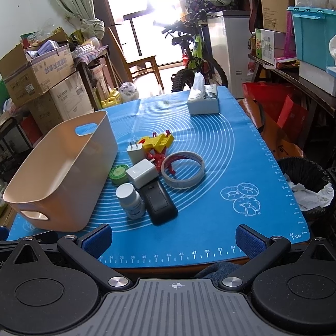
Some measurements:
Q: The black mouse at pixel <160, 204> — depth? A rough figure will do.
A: 324 mm
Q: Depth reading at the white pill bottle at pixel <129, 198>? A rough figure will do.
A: 305 mm
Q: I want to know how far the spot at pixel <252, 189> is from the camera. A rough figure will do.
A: 328 mm
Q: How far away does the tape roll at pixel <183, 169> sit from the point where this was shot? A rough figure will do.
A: 407 mm
